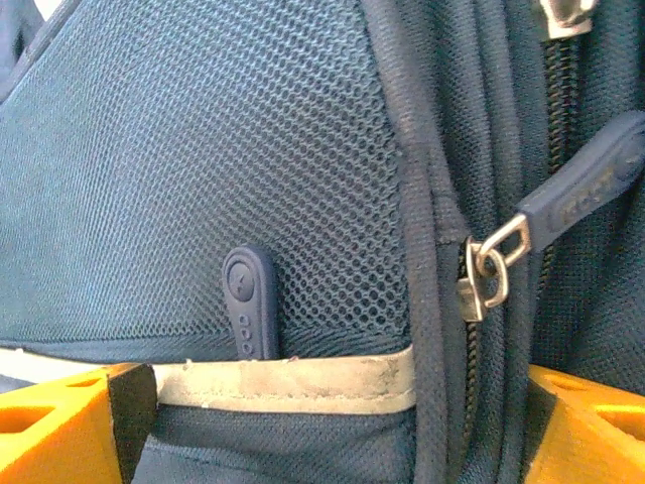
Operator: Tell me the distance from the viewpoint to pixel <428, 318>. Give it in meters.
Robot: 0.069 metres
Operator: In this picture, how far from the camera is pixel <477, 192> (meters)?
Robot: 0.076 metres
Operator: how far away is pixel <141, 292> from the camera in this shot
Give it in meters.
Robot: 0.102 metres
Operator: What's the spatial distance between pixel <125, 443> and pixel <141, 292> (meters)?
Robot: 0.036 metres
